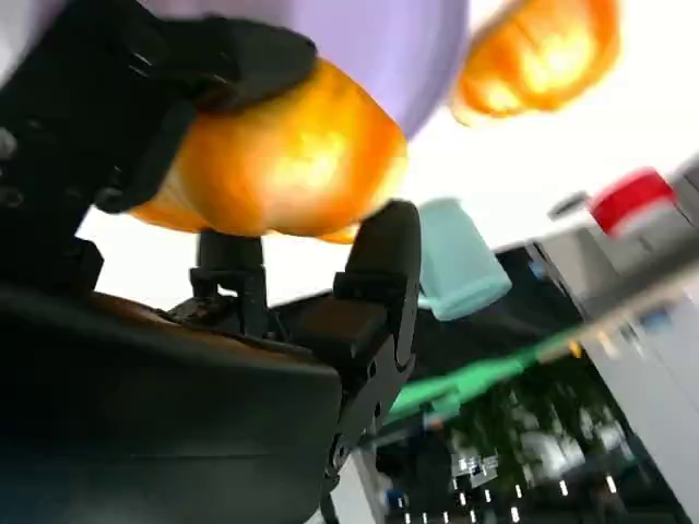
Depth comparison of the spot at pixel 120,273 and the plate @ 360,38: the farther is the spot at pixel 120,273.
Of the spot at pixel 448,171 and the spot at pixel 569,68, the lower depth value goes to the spot at pixel 569,68.
As for the spot at pixel 359,78 and the spot at pixel 496,353, the farther away is the spot at pixel 496,353.
The distance from the camera to the spot at pixel 658,241 is 1.57 meters.
The distance from the spot at pixel 463,112 to the plate @ 360,38 is 0.09 meters.
The spot at pixel 463,112 sits 0.27 meters from the camera.
